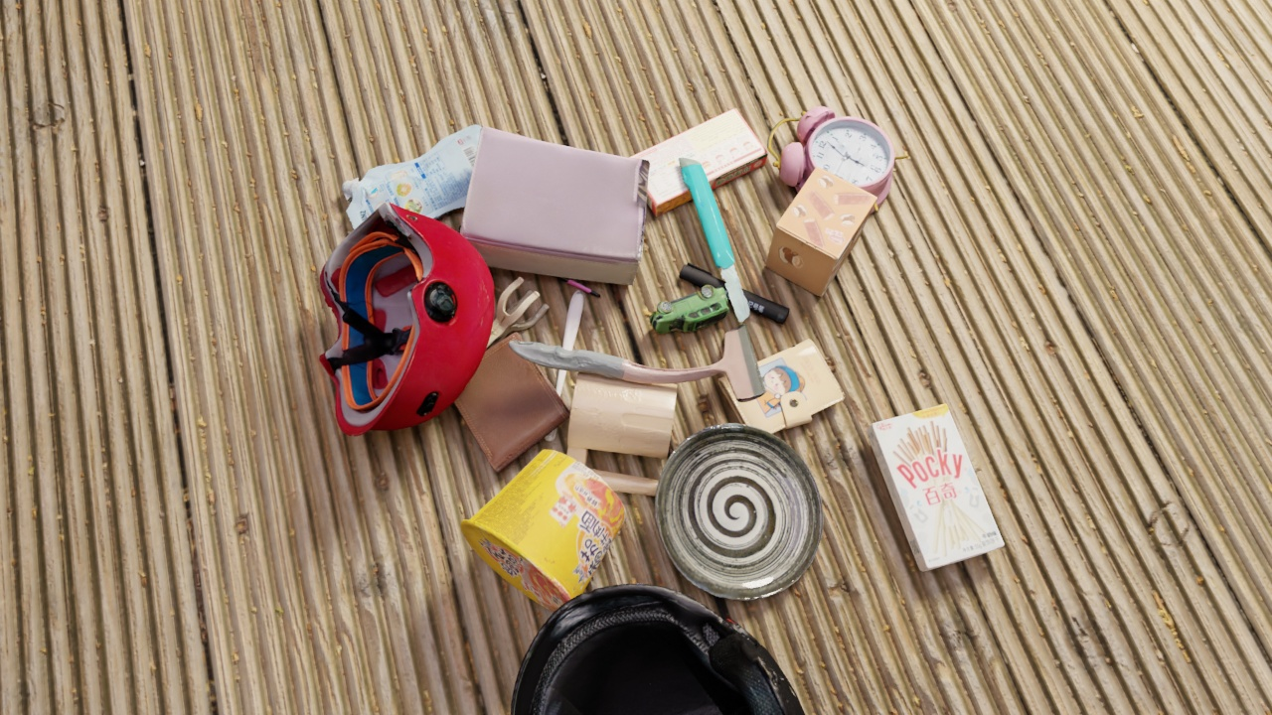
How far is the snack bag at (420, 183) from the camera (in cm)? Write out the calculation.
Opposite edges: (346, 212), (477, 154)
True span ≈ 16.9 cm
Apparent span = √((477 - 346)² + (212 - 154)²) = 143 px
Focal length ≈ 910 px
Depth = focal length × true span / apparent span = 910 × 16.9 / 143 = 107.5 cm
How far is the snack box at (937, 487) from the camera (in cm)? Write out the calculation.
Opposite edges: (905, 414), (963, 561)
True span ≈ 16.2 cm
Apparent span = √((963 - 905)² + (561 - 414)²) = 158 px
Depth = focal length × true span / apparent span = 910 × 16.2 / 158 = 93.3 cm
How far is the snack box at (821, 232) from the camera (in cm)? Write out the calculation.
Opposite edges: (846, 181), (789, 281)
True span ≈ 12.9 cm
Apparent span = √((846 - 789)² + (281 - 181)²) = 115 px
Depth = focal length × true span / apparent span = 910 × 12.9 / 115 = 102.1 cm
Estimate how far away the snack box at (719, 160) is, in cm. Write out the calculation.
Opposite edges: (647, 200), (764, 145)
True span ≈ 15.5 cm
Apparent span = √((764 - 647)² + (200 - 145)²) = 129 px
Depth = focal length × true span / apparent span = 910 × 15.5 / 129 = 109.3 cm
